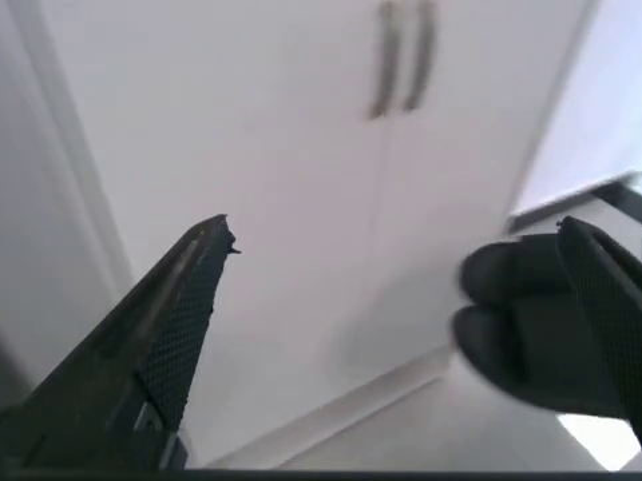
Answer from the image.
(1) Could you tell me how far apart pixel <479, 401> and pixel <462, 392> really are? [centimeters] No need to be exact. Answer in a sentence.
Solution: A string stretched from pixel <479, 401> to pixel <462, 392> would measure 4 cm.
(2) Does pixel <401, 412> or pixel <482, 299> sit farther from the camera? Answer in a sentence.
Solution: In this photo, of pixel <401, 412> and pixel <482, 299>, the more distant one is pixel <401, 412>.
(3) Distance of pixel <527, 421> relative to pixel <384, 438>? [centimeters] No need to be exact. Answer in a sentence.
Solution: The distance from pixel <384, 438> to pixel <527, 421> is 28 cm.
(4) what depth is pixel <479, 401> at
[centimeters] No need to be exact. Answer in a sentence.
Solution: Seen from the camera, pixel <479, 401> lies at a depth of 83 cm.
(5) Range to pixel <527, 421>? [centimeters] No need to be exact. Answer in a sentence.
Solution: The image puts pixel <527, 421> at a depth of 80 cm.
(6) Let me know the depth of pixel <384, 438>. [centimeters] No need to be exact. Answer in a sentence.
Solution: By my estimate, pixel <384, 438> is 78 cm from the camera.
